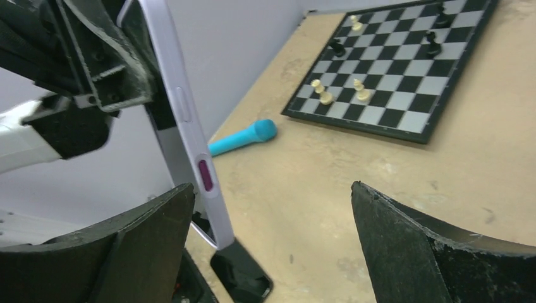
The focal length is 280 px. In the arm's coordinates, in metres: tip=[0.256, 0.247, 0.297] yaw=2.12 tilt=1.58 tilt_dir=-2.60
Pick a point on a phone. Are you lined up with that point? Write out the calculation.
Phone: pixel (220, 233)
Going straight down, the gripper lands: below the picture
Offset right in the picture ≈ -0.039 m
Offset up in the picture ≈ -0.004 m
Picture right, in the arm's axes = (cos(yaw), sin(yaw)) = (cos(2.12), sin(2.12)) = (-0.522, 0.853)
Picture up, in the arm's axes = (-sin(yaw), cos(yaw)) = (-0.853, -0.522)
Move = offset right × picture right + offset up × picture up = -0.039 × (-0.522, 0.853) + (-0.004) × (-0.853, -0.522) = (0.024, -0.031) m
Target = tip + move = (0.256, 0.247) + (0.024, -0.031) = (0.280, 0.216) m
Length of the move = √(0.024² + (-0.031)²) = 0.039 m
Lined up (within 0.02 m)? 0.039 ≥ 0.02, so no
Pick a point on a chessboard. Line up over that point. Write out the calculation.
Chessboard: pixel (408, 79)
Going straight down, the gripper lands: below the picture
Offset right in the picture ≈ 0.126 m
Offset up in the picture ≈ 0.326 m
Picture right, in the arm's axes = (cos(yaw), sin(yaw)) = (cos(2.12), sin(2.12)) = (-0.522, 0.853)
Picture up, in the arm's axes = (-sin(yaw), cos(yaw)) = (-0.853, -0.522)
Move = offset right × picture right + offset up × picture up = 0.126 × (-0.522, 0.853) + 0.326 × (-0.853, -0.522) = (-0.344, -0.063) m
Target = tip + move = (0.256, 0.247) + (-0.344, -0.063) = (-0.088, 0.184) m
Length of the move = √((-0.344)² + (-0.063)²) = 0.350 m
Lined up before the move (within 0.02 m)? 0.350 ≥ 0.02, so no
